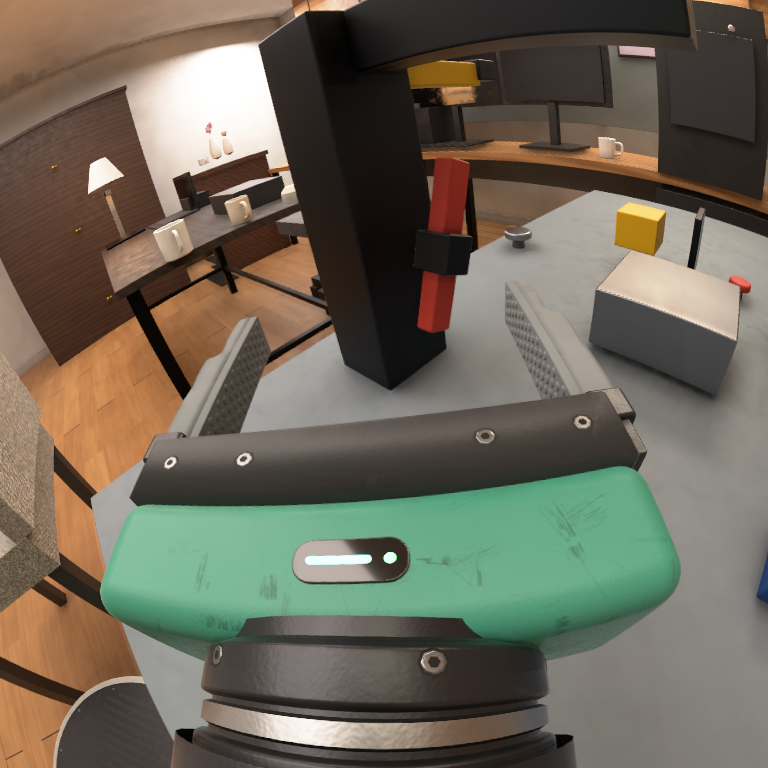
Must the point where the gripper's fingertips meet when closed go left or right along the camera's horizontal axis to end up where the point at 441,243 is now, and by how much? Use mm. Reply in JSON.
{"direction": "right", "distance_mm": 41}

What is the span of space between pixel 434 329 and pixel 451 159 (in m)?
0.125

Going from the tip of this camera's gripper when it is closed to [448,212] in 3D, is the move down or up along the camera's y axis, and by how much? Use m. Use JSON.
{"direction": "up", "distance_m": 0.089}

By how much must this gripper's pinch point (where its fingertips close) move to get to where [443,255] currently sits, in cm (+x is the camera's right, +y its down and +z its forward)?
(4.2, -5.9, 8.8)

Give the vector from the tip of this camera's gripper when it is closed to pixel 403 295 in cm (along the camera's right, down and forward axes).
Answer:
(1.7, -4.3, 14.5)

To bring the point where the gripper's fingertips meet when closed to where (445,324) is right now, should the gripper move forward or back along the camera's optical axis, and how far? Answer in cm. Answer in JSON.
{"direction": "forward", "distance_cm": 12.6}

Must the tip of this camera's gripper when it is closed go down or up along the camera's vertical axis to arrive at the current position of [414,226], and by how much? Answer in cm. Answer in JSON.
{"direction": "up", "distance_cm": 9.6}

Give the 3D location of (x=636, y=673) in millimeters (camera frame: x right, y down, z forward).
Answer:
(135, 154, 130)

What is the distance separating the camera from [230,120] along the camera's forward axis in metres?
3.260

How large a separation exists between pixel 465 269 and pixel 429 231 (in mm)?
38

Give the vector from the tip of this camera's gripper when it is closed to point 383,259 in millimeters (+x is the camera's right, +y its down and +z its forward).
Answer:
(1, -65, 116)

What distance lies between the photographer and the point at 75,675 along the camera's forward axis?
2.222ft

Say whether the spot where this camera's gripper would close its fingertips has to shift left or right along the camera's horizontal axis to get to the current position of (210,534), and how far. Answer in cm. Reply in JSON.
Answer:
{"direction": "left", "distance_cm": 3.1}

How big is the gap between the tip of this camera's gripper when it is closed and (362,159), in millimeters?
141

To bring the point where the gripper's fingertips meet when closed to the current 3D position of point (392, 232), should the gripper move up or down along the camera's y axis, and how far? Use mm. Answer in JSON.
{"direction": "up", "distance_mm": 85}

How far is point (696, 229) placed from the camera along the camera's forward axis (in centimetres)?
32.4

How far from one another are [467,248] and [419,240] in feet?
0.115

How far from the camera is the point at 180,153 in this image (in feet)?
10.122

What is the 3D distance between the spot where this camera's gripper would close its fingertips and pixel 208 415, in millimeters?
83

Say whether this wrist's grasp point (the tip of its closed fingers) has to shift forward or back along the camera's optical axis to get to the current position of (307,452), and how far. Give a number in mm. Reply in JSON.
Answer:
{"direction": "back", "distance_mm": 86}
